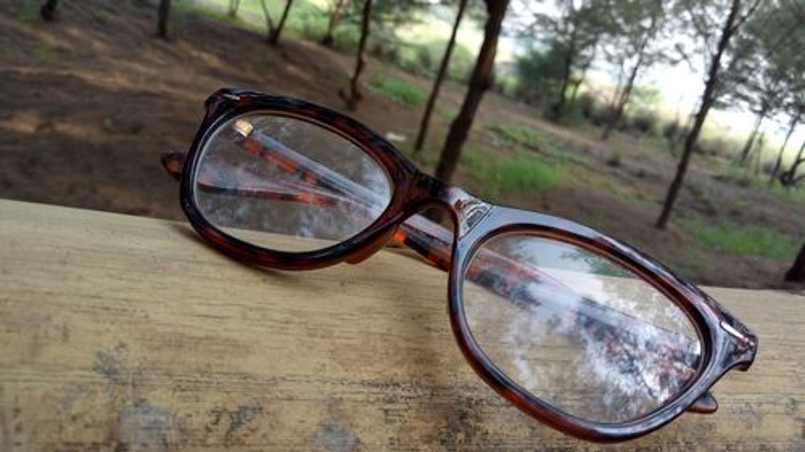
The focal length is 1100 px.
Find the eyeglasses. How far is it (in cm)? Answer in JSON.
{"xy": [496, 264], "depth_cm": 25.2}
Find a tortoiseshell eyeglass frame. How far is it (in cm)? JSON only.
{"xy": [458, 258], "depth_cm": 24.2}
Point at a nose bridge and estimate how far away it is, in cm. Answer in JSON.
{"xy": [458, 203], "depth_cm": 25.3}
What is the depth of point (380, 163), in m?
0.27
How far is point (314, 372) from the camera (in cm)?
20.7
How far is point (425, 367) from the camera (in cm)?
22.1
